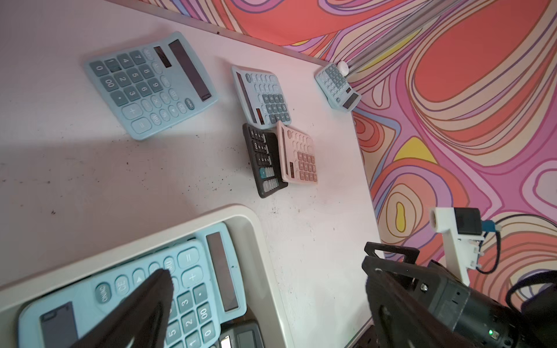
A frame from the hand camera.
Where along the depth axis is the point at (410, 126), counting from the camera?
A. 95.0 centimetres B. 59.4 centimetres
B
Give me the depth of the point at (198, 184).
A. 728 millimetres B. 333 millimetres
B
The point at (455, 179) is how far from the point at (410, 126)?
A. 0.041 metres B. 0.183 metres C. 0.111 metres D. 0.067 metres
B
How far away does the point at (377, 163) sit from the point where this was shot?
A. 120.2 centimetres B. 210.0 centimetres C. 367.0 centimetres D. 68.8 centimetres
D
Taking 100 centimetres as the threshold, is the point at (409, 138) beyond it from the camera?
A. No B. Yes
A
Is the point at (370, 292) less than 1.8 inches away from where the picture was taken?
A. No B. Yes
A
